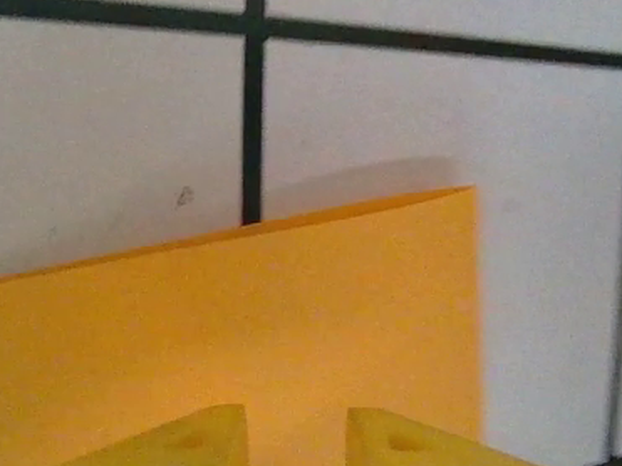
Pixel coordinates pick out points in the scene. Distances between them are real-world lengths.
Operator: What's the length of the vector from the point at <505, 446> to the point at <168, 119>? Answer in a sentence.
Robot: Measured in 3D, the distance from the point at <505, 446> to the point at <168, 119> is 10.5 cm.
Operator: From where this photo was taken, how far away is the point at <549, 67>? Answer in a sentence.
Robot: The z-distance from the camera to the point at <549, 67> is 14.1 cm.
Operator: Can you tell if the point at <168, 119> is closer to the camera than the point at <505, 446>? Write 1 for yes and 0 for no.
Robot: 1
